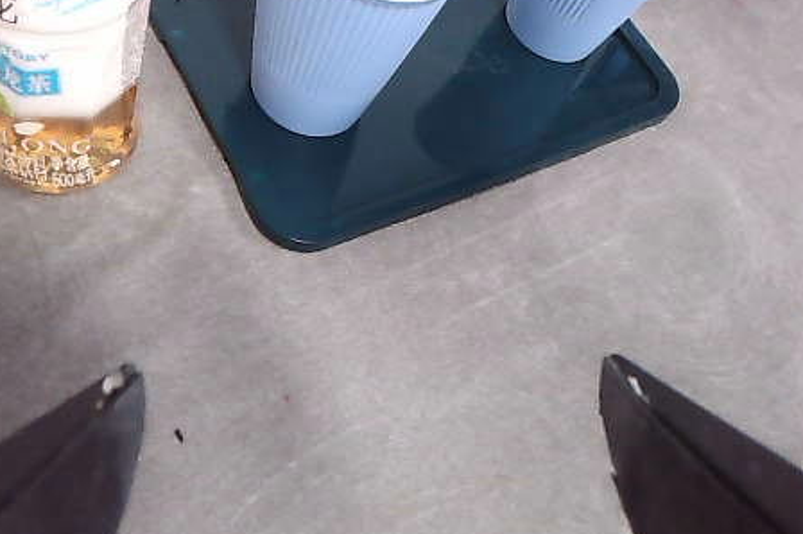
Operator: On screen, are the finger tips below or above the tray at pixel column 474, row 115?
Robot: below
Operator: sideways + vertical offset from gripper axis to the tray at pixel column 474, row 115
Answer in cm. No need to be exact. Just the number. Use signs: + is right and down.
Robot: [+5, +4]
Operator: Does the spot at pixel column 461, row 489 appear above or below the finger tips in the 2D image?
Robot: below
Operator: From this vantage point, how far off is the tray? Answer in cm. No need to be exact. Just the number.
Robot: 42
